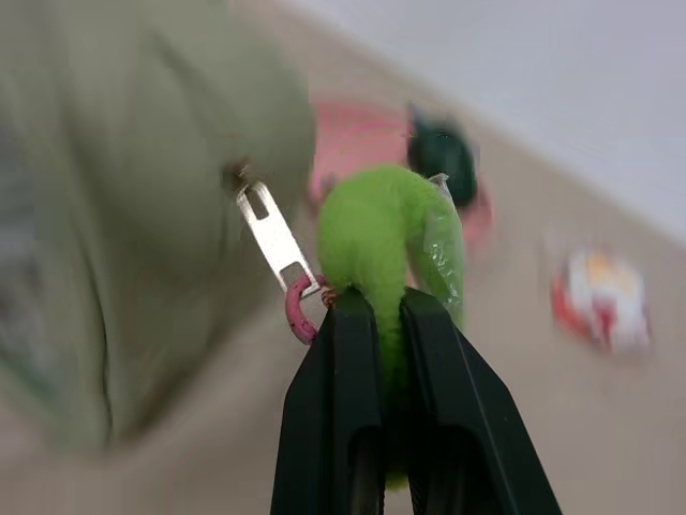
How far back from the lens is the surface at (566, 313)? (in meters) That's 0.335 meters.
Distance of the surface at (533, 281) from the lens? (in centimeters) It's about 34.7 centimeters away.
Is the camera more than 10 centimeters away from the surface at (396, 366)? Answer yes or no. no
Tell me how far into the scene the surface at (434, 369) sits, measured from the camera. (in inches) About 2.6 inches from the camera.
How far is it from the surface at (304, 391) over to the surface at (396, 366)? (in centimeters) My estimate is 1.8 centimeters.
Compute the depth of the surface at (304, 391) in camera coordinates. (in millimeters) The depth is 66 millimeters.
